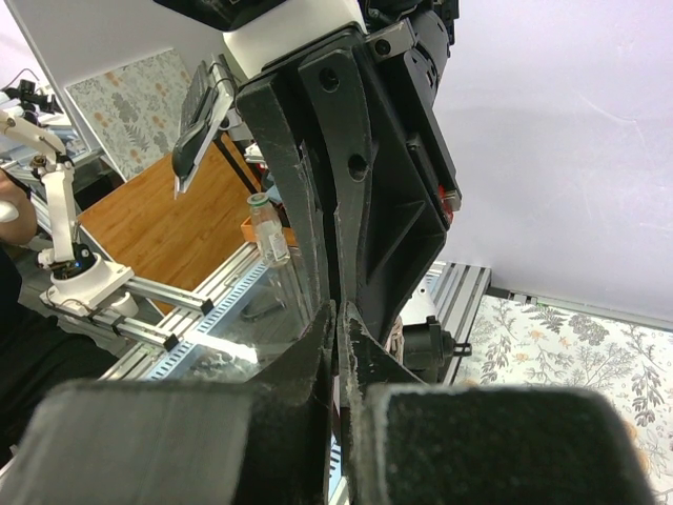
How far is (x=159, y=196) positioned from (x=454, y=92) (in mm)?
1749

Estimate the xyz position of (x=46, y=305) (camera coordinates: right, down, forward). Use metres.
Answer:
(-0.671, 0.111, 0.932)

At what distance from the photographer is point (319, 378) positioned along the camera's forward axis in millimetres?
80

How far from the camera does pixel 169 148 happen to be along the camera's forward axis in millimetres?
2299

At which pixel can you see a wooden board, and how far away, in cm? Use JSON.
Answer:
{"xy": [168, 226], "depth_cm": 208.5}

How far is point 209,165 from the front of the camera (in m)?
2.311

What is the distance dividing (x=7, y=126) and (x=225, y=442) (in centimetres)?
107.3

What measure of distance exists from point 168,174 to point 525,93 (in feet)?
6.126

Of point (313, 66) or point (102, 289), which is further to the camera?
point (102, 289)

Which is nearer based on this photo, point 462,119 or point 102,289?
point 462,119

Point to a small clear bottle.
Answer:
[268,234]

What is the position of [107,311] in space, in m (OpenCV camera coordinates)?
(-0.507, 0.119, 0.890)

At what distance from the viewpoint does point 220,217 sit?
7.822 feet

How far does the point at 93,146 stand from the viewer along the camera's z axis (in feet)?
6.764

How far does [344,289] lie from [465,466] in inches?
5.15

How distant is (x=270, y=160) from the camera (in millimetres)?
170

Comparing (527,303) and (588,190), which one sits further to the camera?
(527,303)

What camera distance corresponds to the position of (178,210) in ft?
6.982

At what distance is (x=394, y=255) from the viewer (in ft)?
0.619
